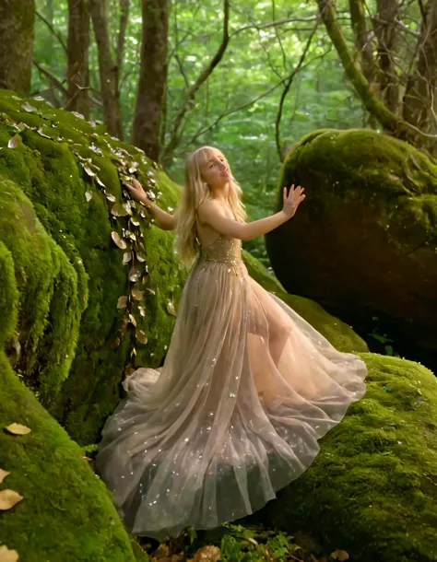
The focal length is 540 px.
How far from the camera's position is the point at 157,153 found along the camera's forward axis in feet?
19.9

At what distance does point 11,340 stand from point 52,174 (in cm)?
123

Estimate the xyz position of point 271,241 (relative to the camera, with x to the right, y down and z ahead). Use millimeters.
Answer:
(606, -448, 6145)

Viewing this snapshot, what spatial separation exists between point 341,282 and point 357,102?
6.54m

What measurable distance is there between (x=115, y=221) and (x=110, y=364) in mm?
916

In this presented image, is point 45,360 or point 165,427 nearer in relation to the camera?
point 45,360

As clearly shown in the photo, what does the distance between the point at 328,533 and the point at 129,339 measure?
168cm

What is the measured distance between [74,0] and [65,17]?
18.3 feet

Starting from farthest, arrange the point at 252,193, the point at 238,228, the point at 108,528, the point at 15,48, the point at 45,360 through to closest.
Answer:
the point at 252,193 → the point at 15,48 → the point at 238,228 → the point at 45,360 → the point at 108,528

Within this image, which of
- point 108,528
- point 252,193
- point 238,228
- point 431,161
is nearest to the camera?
point 108,528

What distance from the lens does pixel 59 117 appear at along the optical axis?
145 inches

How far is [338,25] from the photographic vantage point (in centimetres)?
648

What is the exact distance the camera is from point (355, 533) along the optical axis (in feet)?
8.59

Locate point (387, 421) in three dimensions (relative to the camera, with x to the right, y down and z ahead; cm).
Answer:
(99, 83, 316)

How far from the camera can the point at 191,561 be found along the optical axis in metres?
2.51

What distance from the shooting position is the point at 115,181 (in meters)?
3.59

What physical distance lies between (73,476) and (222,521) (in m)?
1.17

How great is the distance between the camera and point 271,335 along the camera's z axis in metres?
3.42

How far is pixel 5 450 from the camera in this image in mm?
1655

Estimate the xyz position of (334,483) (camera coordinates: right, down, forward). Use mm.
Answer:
(607, 1061, 2820)

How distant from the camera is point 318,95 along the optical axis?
11.3 meters

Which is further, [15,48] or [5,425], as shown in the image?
[15,48]

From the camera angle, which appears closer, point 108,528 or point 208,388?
point 108,528
